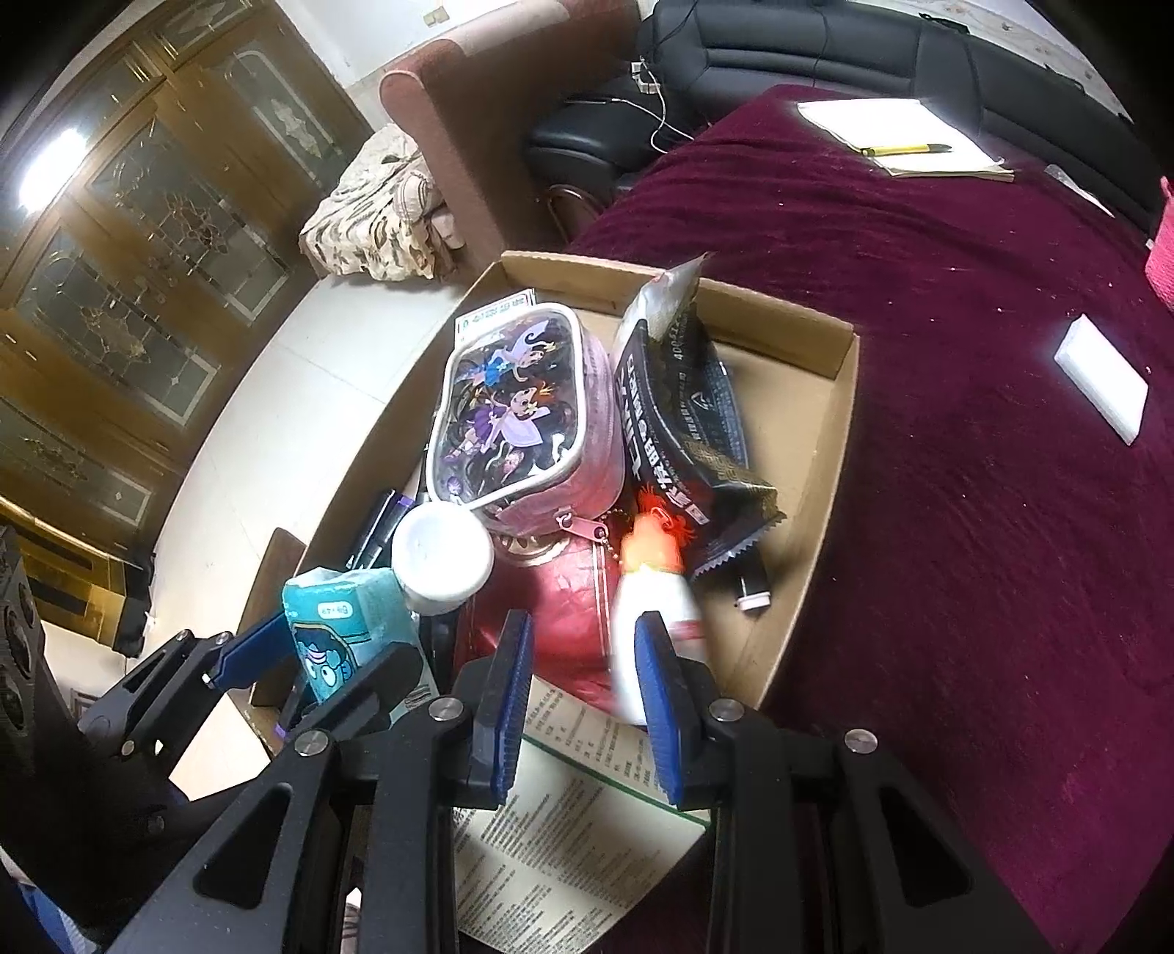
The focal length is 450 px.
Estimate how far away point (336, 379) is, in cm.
171.2
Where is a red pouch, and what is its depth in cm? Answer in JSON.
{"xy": [566, 602], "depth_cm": 16.6}
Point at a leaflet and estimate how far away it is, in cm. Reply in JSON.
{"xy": [580, 808], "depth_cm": 10.5}
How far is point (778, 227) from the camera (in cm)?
24.9
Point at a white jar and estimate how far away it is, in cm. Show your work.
Location: (441, 547)
Edge pixels: (421, 505), (462, 603)
Apparent size = √((462 - 421)² + (603 - 505)²) = 106 px
True size ≈ 3.5 cm
Depth = focal length × true size / apparent size = 450 × 3.5 / 106 = 14.9 cm
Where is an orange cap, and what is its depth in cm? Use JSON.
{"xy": [652, 547], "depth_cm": 15.9}
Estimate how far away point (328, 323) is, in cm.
195.6
